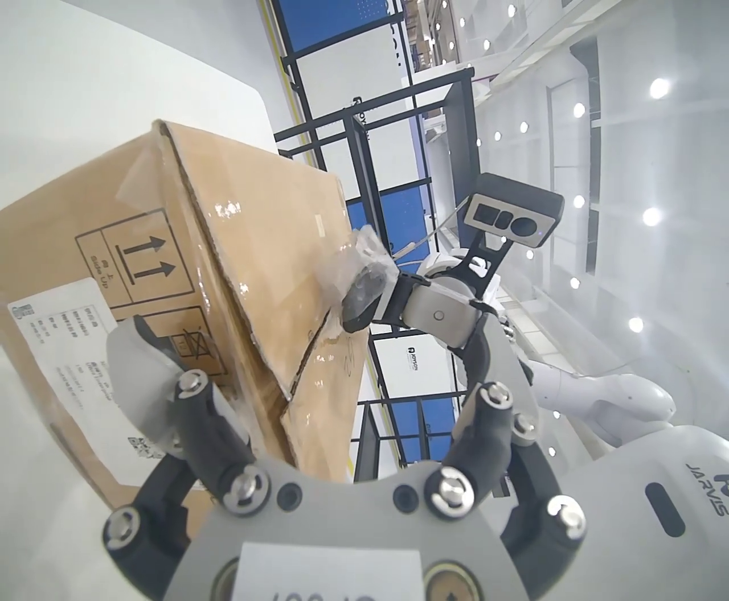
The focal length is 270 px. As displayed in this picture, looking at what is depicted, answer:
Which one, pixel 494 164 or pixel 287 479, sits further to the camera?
pixel 494 164

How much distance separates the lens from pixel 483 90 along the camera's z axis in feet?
16.605

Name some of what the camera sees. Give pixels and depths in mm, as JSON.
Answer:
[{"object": "shipping label", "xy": [68, 341], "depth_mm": 127}]

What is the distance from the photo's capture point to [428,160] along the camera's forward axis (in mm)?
2596

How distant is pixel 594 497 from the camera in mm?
358

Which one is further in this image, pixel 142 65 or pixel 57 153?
pixel 142 65

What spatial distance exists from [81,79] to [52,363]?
0.234 meters

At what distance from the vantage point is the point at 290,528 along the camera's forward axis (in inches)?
2.10

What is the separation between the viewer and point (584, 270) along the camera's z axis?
421.2cm

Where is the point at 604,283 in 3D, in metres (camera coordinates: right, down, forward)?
(3.831, -0.333, 3.881)

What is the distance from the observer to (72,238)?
0.105 m

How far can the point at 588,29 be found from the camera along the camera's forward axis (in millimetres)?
3123

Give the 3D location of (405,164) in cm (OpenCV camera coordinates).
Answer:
(56.1, -139.6, 265.5)

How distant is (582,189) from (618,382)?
506.1 cm

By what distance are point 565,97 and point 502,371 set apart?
600.1 cm

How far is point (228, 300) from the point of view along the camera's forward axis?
0.344 ft

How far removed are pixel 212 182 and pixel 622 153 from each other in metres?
5.115

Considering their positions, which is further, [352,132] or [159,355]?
[352,132]
